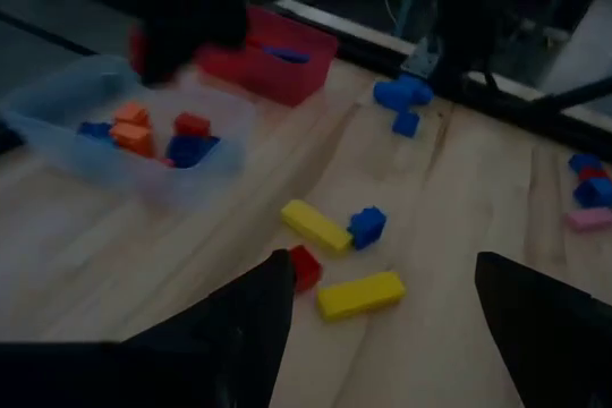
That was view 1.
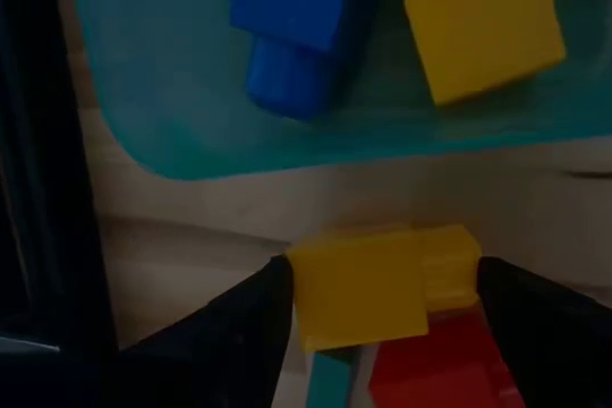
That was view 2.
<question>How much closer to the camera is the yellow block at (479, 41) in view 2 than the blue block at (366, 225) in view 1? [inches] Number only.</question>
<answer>10.4</answer>
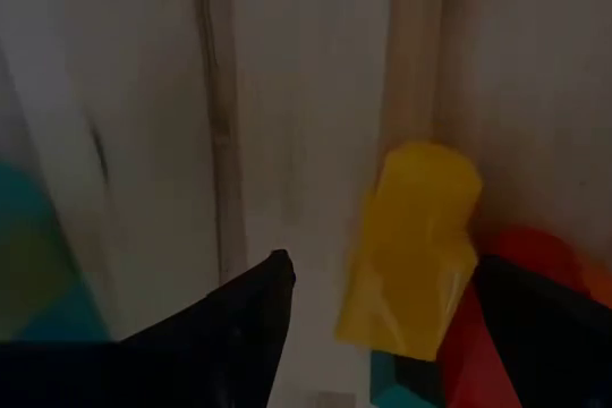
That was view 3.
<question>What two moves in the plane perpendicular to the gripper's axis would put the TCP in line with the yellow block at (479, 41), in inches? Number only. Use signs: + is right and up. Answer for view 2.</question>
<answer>[0.7, 2.5]</answer>
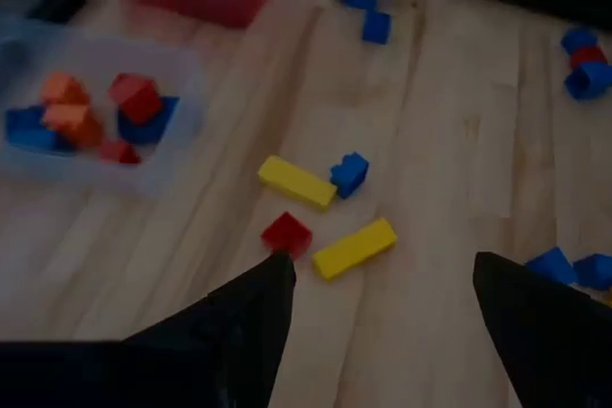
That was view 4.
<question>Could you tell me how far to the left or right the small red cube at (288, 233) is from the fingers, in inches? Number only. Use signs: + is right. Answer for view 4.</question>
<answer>-2.7</answer>
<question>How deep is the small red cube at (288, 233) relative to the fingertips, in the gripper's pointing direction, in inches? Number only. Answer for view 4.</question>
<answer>7.3</answer>
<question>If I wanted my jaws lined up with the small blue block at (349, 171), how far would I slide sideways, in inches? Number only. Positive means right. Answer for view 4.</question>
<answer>-0.7</answer>
